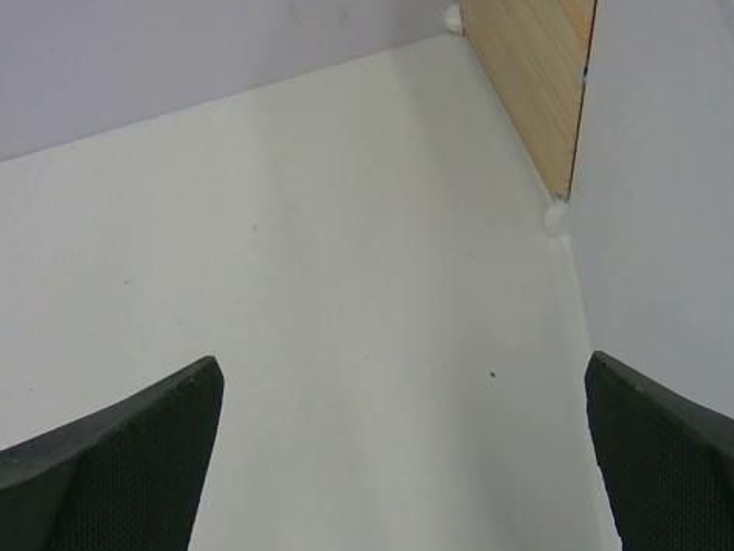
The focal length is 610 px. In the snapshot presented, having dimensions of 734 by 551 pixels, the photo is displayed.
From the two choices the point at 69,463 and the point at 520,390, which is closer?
the point at 69,463

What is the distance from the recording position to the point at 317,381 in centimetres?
49.4

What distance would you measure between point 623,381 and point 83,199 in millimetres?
650

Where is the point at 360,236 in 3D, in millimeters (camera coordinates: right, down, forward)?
(-5, -36, 566)

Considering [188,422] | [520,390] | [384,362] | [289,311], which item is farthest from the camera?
[289,311]

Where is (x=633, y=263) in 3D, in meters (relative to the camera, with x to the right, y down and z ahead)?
(0.163, -0.008, 0.362)

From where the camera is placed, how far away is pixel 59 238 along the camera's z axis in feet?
2.080

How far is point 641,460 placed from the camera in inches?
4.28

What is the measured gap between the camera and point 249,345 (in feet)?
1.720

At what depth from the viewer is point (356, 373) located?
49.1 cm

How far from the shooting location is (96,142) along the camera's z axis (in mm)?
704

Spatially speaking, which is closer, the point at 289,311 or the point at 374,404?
the point at 374,404

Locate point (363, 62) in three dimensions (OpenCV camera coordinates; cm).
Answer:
(-0.3, -24.2, 69.9)

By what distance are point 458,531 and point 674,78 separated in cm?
31.2

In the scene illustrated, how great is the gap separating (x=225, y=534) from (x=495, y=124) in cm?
44.5

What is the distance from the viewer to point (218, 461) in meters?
0.472

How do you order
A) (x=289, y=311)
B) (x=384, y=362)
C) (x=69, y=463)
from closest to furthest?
1. (x=69, y=463)
2. (x=384, y=362)
3. (x=289, y=311)

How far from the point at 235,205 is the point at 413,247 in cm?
19.0

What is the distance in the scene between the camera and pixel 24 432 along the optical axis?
519 mm

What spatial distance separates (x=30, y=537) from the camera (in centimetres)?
7.6

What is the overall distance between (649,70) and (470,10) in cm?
39.0

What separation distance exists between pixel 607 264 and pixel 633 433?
12.94 inches

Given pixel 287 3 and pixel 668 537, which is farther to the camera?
pixel 287 3
